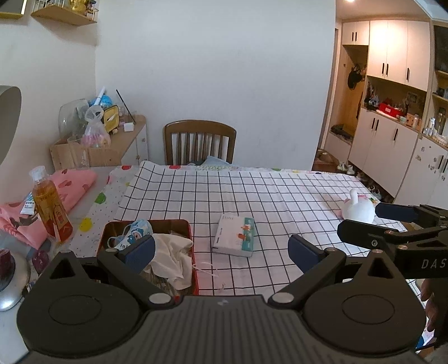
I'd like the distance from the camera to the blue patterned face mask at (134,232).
33.2 centimetres

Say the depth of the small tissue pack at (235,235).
45.4 centimetres

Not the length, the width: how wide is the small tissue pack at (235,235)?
8.5 centimetres

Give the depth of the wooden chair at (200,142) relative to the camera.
132.9 centimetres

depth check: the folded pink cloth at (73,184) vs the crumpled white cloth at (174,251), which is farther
the folded pink cloth

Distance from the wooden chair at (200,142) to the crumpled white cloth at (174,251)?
108.1 centimetres

